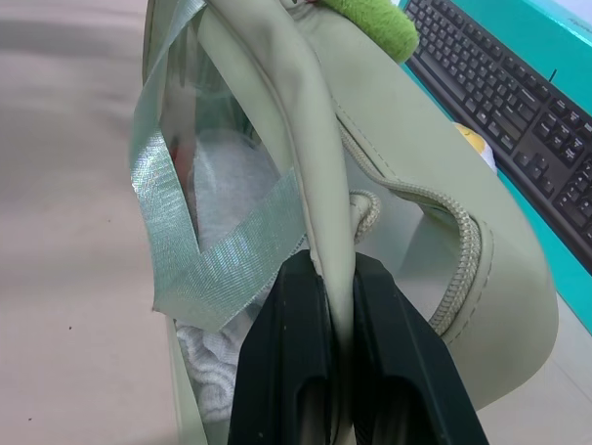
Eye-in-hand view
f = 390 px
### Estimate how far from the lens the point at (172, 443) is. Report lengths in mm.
189 mm

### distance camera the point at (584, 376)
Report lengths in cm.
29.5 cm

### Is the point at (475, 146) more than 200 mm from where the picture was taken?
yes

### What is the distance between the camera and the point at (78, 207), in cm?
26.1 cm

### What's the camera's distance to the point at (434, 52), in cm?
46.9 cm

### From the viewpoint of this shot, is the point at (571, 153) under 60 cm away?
yes

